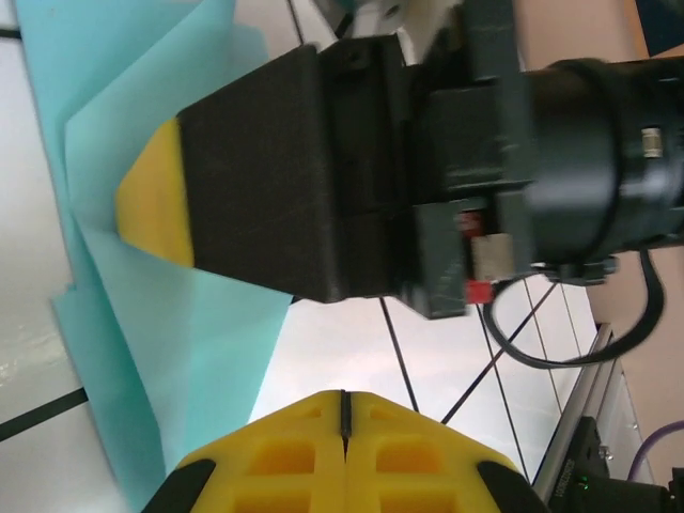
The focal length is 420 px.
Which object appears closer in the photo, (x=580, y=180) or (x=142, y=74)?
(x=580, y=180)

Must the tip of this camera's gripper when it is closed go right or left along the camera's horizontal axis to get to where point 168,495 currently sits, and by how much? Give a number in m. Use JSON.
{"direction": "left", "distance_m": 0.025}

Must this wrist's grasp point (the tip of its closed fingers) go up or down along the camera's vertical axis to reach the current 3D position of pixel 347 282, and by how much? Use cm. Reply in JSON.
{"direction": "up", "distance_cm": 2.9}

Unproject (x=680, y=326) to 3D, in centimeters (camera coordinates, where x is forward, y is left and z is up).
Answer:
(52.6, -42.8, -8.5)

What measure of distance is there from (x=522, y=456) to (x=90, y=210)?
0.31 metres

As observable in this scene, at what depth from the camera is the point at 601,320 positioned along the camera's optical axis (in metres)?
0.58

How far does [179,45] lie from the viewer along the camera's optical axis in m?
0.15

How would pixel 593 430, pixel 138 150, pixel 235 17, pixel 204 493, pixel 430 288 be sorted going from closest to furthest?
pixel 204 493
pixel 430 288
pixel 138 150
pixel 235 17
pixel 593 430

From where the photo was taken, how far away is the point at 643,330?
14.2cm

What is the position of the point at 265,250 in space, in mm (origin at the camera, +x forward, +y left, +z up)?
(95, 17, 2)

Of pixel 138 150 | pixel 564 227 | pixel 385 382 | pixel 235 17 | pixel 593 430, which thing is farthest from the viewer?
pixel 593 430

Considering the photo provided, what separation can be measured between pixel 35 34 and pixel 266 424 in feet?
0.42

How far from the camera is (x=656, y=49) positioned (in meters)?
0.46

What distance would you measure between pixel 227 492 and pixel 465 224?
0.07 metres

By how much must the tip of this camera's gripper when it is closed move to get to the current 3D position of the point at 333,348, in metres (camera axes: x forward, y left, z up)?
(0.092, 0.004, -0.005)

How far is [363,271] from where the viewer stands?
101 millimetres

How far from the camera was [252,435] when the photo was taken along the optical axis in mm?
72

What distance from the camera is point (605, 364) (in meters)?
0.52

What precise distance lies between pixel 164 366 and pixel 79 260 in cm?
4.0

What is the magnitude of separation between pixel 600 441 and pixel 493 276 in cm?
44.6

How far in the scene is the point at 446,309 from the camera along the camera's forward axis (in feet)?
0.28

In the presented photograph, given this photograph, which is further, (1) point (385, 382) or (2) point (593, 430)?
(2) point (593, 430)

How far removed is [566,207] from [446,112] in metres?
0.05

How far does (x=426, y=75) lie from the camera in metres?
0.10

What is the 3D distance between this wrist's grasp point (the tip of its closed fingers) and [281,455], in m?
0.02

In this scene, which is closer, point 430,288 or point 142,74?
point 430,288

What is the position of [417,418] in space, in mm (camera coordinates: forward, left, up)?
(77, -14, -29)
